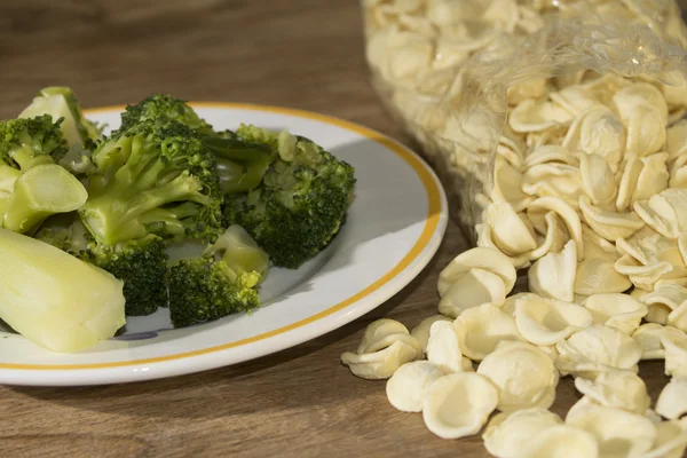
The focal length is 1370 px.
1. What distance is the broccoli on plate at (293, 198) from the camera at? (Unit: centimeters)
The broccoli on plate at (293, 198) sits about 45.3 centimeters away.
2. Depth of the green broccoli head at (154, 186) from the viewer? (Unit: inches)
16.8 inches, roughly.
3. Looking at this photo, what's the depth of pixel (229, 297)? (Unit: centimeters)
The depth is 41.4 centimeters.
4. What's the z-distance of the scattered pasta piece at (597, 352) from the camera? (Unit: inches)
15.4 inches from the camera.
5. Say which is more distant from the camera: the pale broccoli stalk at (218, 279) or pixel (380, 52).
Pixel (380, 52), I'd say.
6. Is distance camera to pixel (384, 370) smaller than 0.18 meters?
No
